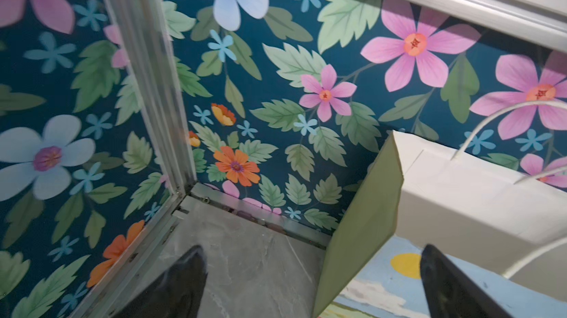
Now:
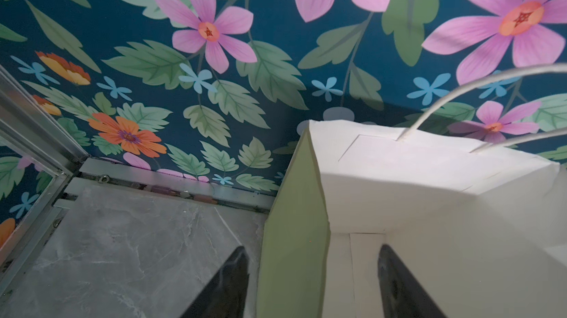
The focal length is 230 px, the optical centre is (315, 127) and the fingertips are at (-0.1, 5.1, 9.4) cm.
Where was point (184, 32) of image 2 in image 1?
[310, 95]
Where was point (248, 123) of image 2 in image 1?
[330, 160]
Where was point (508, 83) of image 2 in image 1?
[543, 139]
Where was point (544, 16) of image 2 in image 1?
[557, 93]
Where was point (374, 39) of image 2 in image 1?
[435, 104]
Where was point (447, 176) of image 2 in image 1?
[499, 213]
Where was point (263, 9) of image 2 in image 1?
[363, 83]
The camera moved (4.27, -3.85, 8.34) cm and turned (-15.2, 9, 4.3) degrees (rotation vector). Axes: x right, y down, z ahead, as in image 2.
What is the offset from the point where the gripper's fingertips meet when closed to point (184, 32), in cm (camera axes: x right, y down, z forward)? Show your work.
In image 1: (310, 95)
Lens distortion: small
Without the rotation = (310, 95) rotated by (15.2, -9, -4.3) degrees = (266, 30)
Shift in x = 266 − 184 = 82 px
Pixels from centre = 266 − 315 = -49 px
Depth = (focal length × move right − pixels from centre × move ahead) ÷ shift = (230 × 4.27 − (-49) × 8.34) ÷ 82 = (982.1 − (-408.66)) ÷ 82 = 1390.76 ÷ 82 = 17.0 cm
Right of the camera ≈ -9.6 cm
Down from the camera ≈ -6.6 cm
Offset = (right, down, depth) − fingertips = (-9.6, -6.6, 17.0) − (-0.1, 5.1, 9.4) = (-9.5, -11.7, 7.6) cm
Would the fingertips close on that exact spot? no
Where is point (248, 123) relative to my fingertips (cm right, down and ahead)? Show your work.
In image 1: (330, 160)
Lens distortion: small
Without the rotation = (330, 160) rotated by (15.2, -9, -4.3) degrees = (294, 99)
Shift in x = 294 − 248 = 46 px
Pixels from centre = 294 − 315 = -21 px
Depth = (focal length × move right − pixels from centre × move ahead) ÷ shift = (230 × 4.27 − (-21) × 8.34) ÷ 46 = (982.1 − (-175.14)) ÷ 46 = 1157.24 ÷ 46 = 25.2 cm
Right of the camera = (x − centre x) × depth ÷ focal length = (248 − 315) × 25.2 ÷ 230 = -7.3 cm
Down from the camera = (y − centre y) × depth ÷ focal length = (123 − 127) × 25.2 ÷ 230 = -0.4 cm
Offset = (right, down, depth) − fingertips = (-7.3, -0.4, 25.2) − (-0.1, 5.1, 9.4) = (-7.2, -5.5, 15.8) cm
Would the fingertips close on that exact spot? no
